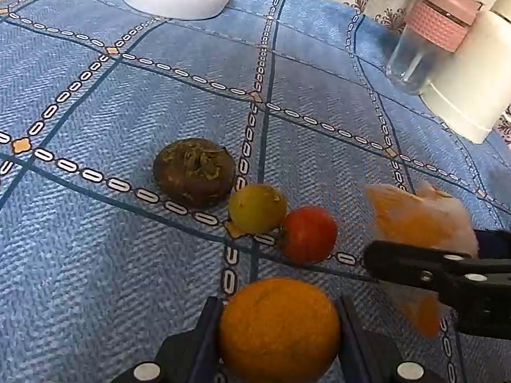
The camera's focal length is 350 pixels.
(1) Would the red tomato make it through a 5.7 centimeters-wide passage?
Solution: Yes
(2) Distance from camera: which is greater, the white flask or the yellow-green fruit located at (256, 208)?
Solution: The white flask
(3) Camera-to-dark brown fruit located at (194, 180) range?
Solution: Approximately 16.0 centimeters
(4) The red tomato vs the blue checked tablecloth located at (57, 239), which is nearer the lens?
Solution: The blue checked tablecloth
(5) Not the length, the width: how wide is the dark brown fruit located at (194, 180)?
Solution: Approximately 4.2 centimeters
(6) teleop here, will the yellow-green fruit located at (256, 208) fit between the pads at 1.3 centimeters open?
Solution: No
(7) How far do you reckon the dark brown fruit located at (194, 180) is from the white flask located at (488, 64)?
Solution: Approximately 43.3 centimeters
